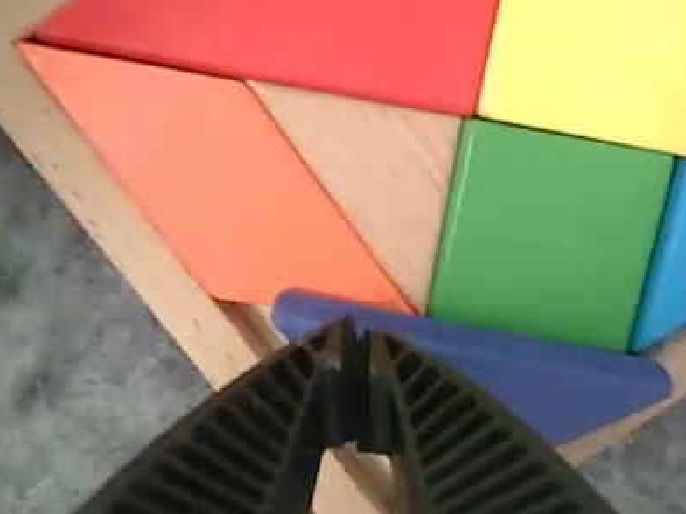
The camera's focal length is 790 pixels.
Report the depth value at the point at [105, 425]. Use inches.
approx. 5.9 inches
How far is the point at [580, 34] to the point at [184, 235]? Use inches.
approx. 2.8 inches
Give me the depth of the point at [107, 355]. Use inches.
approx. 5.8 inches
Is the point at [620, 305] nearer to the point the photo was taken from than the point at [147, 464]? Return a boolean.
false
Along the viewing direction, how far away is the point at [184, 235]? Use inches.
approx. 5.1 inches
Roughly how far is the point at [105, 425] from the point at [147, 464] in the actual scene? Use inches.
approx. 2.4 inches
